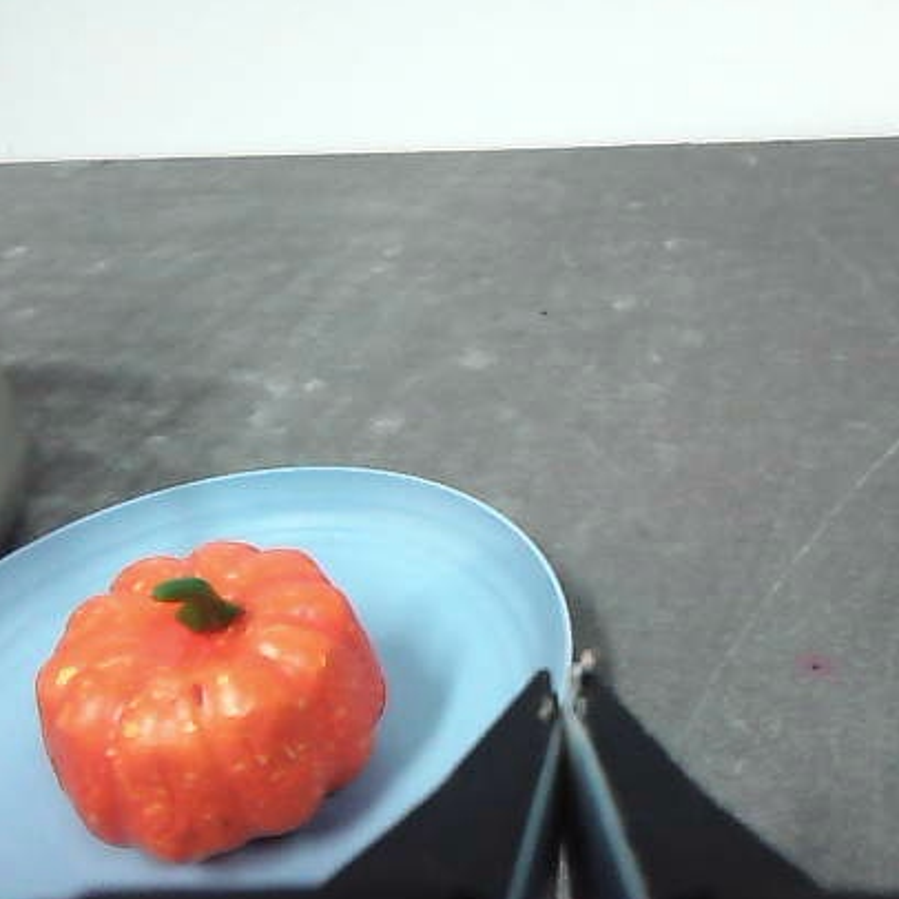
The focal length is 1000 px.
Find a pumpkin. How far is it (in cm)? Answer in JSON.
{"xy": [209, 694], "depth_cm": 22.5}
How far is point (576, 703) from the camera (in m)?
0.118
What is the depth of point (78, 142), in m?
0.811
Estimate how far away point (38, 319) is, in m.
0.545
